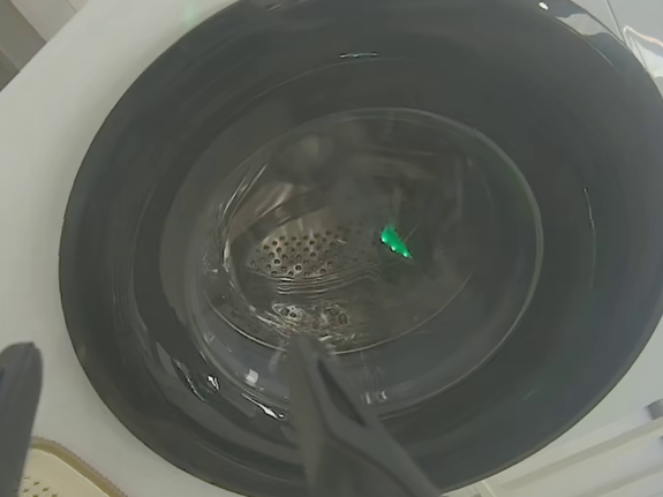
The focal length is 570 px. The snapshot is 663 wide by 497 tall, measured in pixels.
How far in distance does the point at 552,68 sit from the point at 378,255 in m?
0.200

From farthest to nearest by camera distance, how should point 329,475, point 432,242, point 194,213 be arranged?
point 432,242
point 194,213
point 329,475

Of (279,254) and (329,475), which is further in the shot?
(279,254)

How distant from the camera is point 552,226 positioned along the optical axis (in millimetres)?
505

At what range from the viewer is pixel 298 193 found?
1.632 ft

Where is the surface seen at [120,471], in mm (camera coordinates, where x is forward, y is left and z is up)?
(573, 225, -244)

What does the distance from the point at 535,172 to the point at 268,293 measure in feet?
0.787

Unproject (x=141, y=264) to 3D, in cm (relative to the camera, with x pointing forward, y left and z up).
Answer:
(44.0, 15.1, -1.2)

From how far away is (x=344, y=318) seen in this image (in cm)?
57.9

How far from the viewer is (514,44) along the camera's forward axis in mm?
412

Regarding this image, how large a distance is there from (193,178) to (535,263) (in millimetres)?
293

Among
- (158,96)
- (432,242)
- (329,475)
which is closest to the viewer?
(329,475)

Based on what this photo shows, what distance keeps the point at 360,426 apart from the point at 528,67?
387mm

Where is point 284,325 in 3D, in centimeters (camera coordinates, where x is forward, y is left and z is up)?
(56.6, 4.6, -7.7)

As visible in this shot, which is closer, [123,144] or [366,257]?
[123,144]

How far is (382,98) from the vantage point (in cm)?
44.0

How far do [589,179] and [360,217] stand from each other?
6.60 inches

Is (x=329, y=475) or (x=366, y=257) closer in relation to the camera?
(x=329, y=475)

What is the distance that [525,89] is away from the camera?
1.423ft

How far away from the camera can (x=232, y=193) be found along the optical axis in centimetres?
46.8

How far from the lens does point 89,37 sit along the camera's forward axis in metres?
0.373

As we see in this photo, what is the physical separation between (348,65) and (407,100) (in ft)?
0.196

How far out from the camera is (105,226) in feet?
1.346
